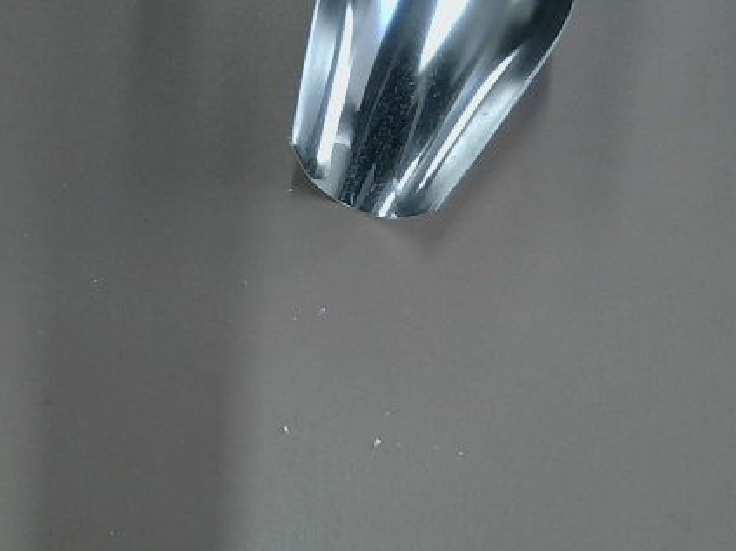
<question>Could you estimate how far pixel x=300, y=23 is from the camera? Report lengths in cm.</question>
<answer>About 34.7 cm.</answer>
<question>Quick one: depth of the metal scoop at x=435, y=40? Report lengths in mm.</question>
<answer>Roughly 326 mm.</answer>
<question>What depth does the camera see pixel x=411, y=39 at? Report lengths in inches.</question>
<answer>Pixel x=411, y=39 sits about 12.8 in away.</answer>
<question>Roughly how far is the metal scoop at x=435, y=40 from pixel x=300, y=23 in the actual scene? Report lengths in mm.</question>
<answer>My estimate is 62 mm.</answer>
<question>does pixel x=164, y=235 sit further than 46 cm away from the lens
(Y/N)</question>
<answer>N</answer>
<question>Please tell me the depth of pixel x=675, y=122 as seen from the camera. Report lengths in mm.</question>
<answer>351 mm.</answer>
